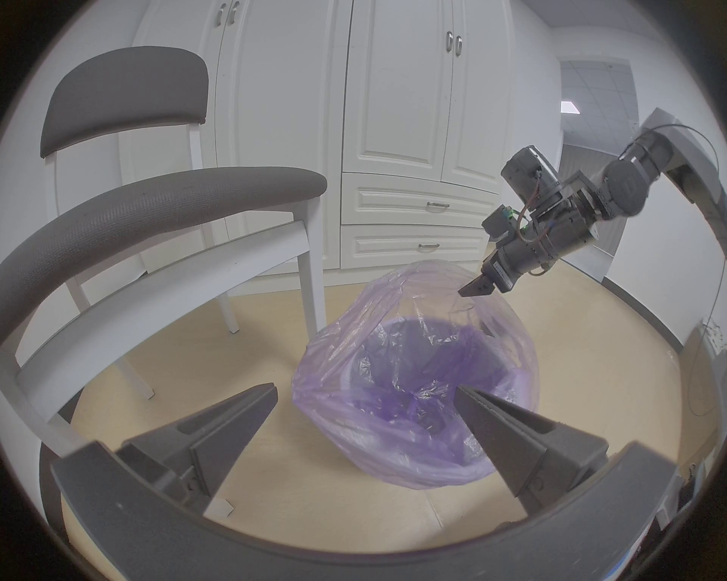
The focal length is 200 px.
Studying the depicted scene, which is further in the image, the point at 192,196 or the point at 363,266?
the point at 363,266

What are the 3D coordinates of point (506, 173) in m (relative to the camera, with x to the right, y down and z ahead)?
(0.165, -0.136, 0.171)

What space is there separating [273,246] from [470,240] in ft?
3.196

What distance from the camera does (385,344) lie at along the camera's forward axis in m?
0.283

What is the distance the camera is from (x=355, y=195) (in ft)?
2.105

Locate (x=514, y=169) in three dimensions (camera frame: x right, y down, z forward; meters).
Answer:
(0.168, -0.136, 0.161)

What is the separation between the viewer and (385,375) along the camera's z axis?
0.913ft

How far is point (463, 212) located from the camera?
2.593ft

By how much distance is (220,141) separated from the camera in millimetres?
416

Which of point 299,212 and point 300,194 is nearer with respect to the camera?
point 300,194

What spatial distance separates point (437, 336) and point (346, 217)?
53.8cm

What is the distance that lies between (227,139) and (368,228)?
22.37 inches

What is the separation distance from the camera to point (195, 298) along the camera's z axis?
12.4 centimetres

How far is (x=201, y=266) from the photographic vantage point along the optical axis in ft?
0.411

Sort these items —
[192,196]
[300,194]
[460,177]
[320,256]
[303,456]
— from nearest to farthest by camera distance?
[192,196], [300,194], [320,256], [303,456], [460,177]

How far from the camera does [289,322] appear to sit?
0.627 m

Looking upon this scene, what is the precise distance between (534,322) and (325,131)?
1.077 metres

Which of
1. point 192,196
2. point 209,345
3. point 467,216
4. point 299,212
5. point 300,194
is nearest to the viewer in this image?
point 192,196

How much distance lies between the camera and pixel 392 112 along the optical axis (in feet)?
1.668

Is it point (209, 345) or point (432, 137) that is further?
point (432, 137)

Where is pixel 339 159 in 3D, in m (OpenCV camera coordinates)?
(-0.076, -0.430, 0.561)

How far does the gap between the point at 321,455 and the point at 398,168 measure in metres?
0.849

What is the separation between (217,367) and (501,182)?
1.360 m
